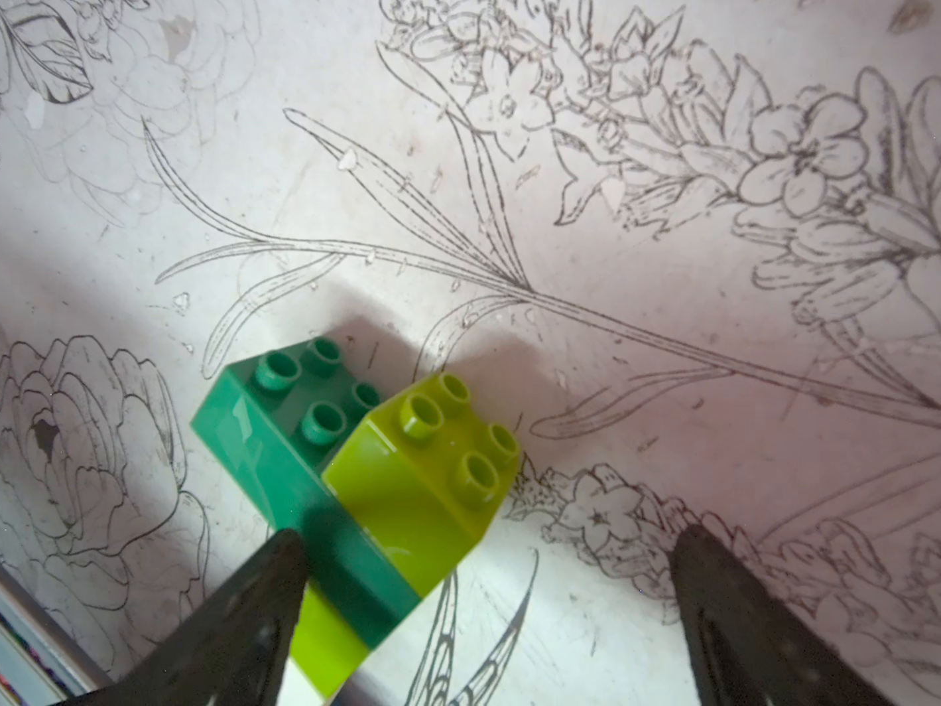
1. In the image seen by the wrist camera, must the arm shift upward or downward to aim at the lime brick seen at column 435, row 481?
up
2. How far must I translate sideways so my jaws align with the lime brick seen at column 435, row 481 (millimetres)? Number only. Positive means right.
-11
